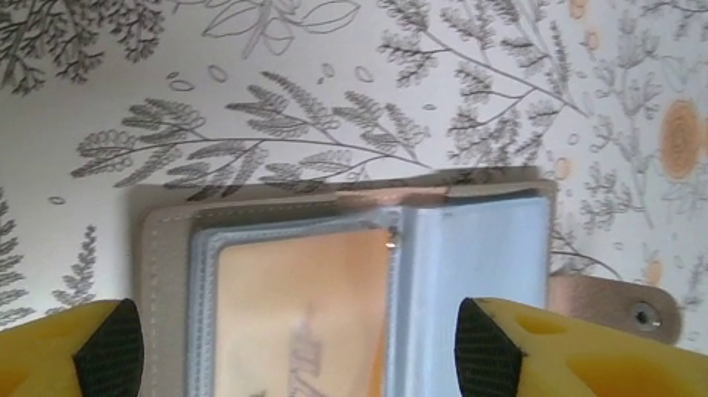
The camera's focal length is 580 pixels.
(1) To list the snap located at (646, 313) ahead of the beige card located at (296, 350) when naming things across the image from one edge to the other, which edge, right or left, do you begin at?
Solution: Right.
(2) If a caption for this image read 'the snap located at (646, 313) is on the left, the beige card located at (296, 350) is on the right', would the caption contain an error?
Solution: Yes.
